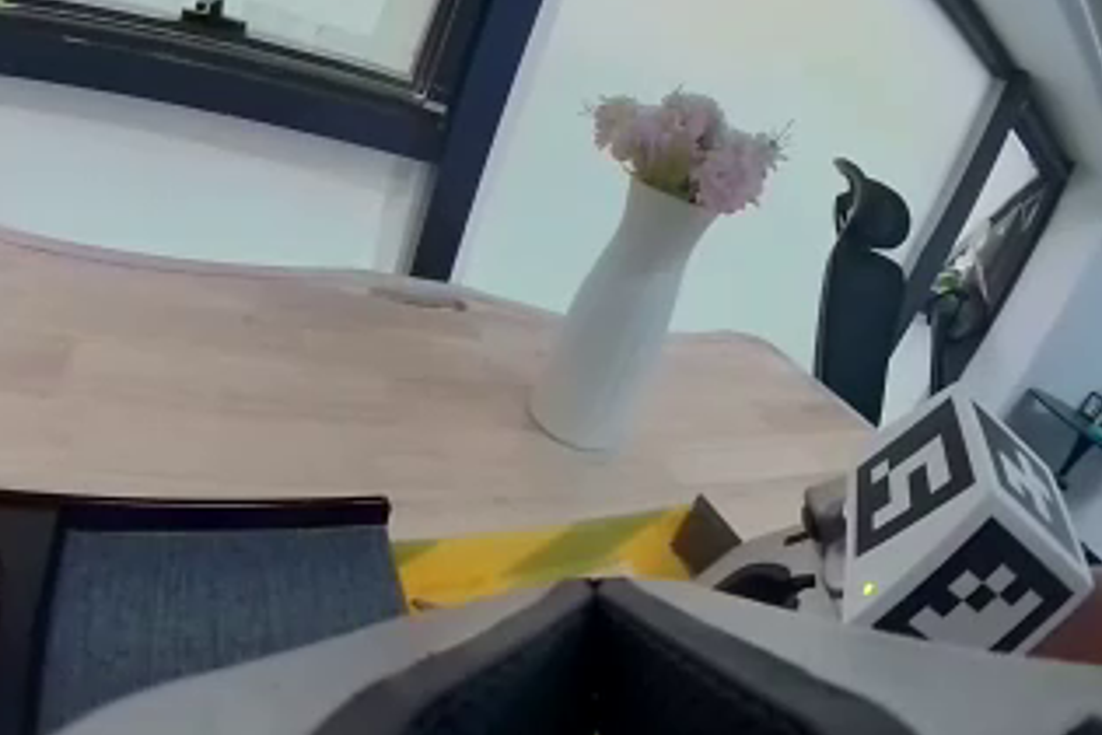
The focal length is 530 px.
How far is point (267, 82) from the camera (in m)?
0.700
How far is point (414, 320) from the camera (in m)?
0.570
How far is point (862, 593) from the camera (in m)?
0.149
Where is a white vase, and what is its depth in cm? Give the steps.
Pixel: (620, 313)
Endpoints: (574, 301), (661, 337)
Size in pixels = sqrt((661 - 574)^2 + (337 - 301)^2) = 94 px
Physical size ≈ 8.0 cm
Distance = focal length * physical size / size in pixels = 530 * 8.0 / 94 = 45.1 cm
